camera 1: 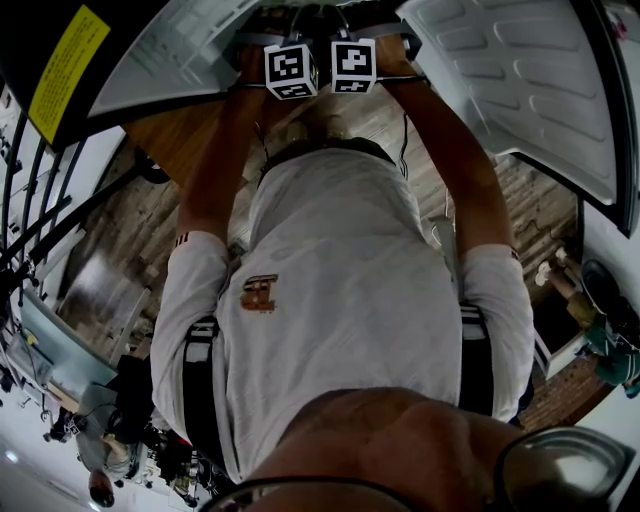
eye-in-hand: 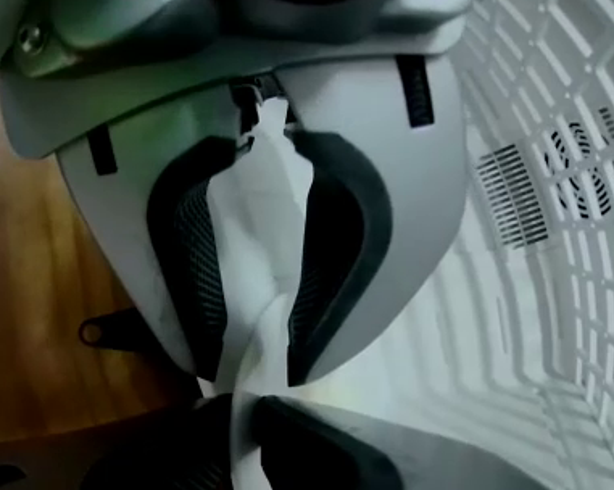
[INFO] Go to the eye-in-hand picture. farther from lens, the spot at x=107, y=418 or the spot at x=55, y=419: The spot at x=107, y=418
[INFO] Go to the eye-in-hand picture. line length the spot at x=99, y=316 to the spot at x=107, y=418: 6.3 cm
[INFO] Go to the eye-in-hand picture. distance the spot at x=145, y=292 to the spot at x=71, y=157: 5.9 cm
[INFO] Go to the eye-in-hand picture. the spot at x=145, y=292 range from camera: 8.3 cm
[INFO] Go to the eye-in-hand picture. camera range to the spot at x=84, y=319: 9.7 cm
